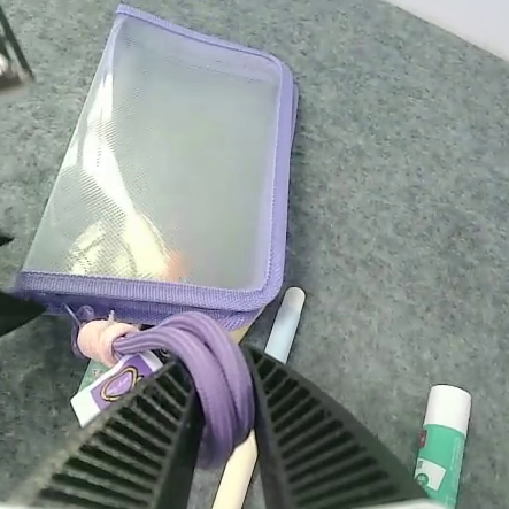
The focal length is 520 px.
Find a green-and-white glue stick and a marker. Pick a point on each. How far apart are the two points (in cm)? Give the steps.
Green-and-white glue stick: pixel (449, 402), depth ≈ 25.3 cm
Marker: pixel (240, 468), depth ≈ 23.2 cm
Gap in the image plane ≈ 10.3 cm
Depth gap = 25.3 − 23.2 = 2.1 cm
Straight-line distance = √(gap in the image plane² + depth gap²) = √(10.3² + 2.1²) = 10.5 cm
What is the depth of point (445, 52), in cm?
41.5
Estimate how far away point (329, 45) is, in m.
0.400
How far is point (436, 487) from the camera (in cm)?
23.1
